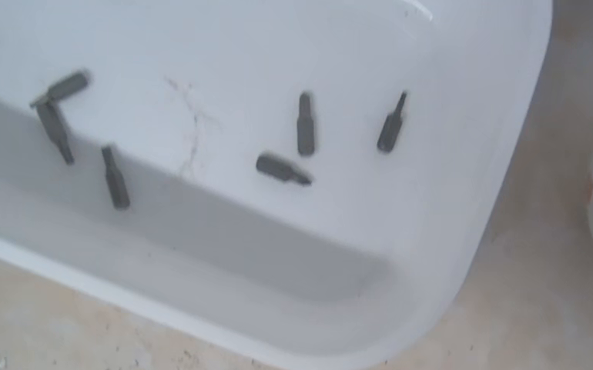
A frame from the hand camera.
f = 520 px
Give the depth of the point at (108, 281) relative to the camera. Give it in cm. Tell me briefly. Estimated at 16.2 cm.
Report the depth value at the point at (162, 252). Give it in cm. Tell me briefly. Somewhere near 22.3 cm.
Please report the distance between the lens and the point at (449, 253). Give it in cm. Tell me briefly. Around 16.5 cm.
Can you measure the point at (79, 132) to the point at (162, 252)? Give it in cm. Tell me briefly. That's roughly 6.0 cm.
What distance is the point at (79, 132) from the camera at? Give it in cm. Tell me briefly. Close to 23.4 cm.
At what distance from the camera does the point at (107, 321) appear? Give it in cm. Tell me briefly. The point at (107, 321) sits about 22.5 cm away.
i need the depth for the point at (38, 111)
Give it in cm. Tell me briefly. 23.2 cm, roughly.
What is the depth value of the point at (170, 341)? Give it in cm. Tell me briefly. Roughly 22.3 cm.
